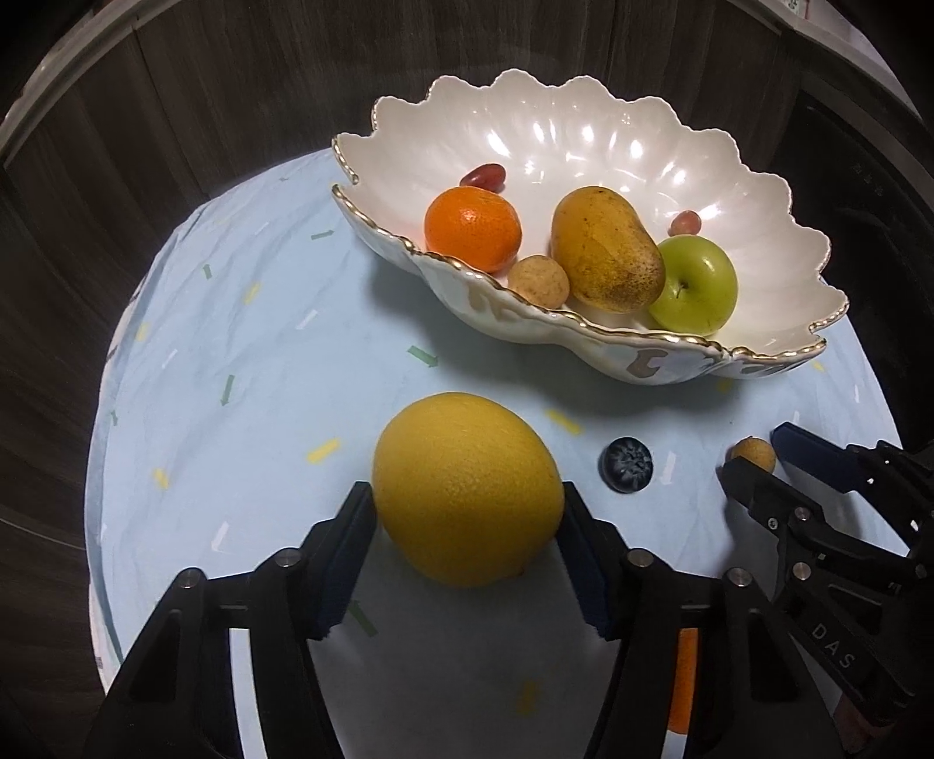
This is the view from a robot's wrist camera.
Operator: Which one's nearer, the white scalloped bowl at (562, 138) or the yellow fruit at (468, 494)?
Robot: the yellow fruit
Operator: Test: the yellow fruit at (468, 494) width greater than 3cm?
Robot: yes
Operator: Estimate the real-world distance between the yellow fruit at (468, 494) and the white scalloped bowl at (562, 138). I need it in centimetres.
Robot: around 27.2cm
